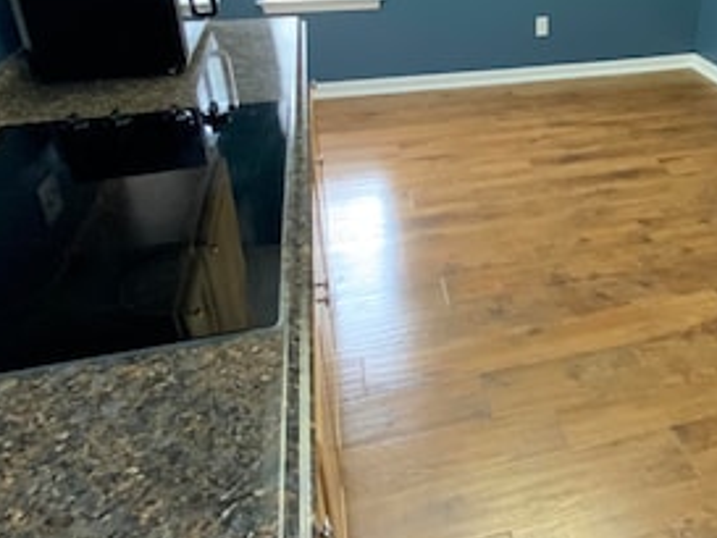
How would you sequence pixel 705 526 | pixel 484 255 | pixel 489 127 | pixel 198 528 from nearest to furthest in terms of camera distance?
pixel 198 528 → pixel 705 526 → pixel 484 255 → pixel 489 127

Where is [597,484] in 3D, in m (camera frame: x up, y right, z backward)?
(-0.52, 0.59, -1.69)

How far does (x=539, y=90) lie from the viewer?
3746mm

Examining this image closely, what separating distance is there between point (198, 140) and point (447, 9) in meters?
2.58

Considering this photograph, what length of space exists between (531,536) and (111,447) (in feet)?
3.69

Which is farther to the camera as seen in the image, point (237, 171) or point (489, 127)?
point (489, 127)

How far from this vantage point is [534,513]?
5.46 feet

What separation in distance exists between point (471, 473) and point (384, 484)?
0.21m

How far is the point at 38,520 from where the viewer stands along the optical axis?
73 cm

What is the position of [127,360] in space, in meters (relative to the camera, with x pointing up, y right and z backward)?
(-0.09, -0.24, -0.90)

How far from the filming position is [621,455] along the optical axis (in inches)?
68.3

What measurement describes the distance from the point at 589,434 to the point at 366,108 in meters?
2.39

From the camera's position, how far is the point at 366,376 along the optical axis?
6.94ft

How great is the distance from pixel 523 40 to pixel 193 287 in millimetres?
3229

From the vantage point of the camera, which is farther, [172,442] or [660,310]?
[660,310]

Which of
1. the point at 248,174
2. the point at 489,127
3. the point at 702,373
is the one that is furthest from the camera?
the point at 489,127

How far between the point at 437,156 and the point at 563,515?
1916mm

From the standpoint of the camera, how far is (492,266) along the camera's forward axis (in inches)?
96.7

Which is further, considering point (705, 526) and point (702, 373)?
point (702, 373)

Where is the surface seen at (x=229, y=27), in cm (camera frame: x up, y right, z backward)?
(74, -37, -210)

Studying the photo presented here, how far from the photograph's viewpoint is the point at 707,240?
2.41 m

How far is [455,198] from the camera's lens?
288 centimetres

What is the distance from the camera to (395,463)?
6.07 feet
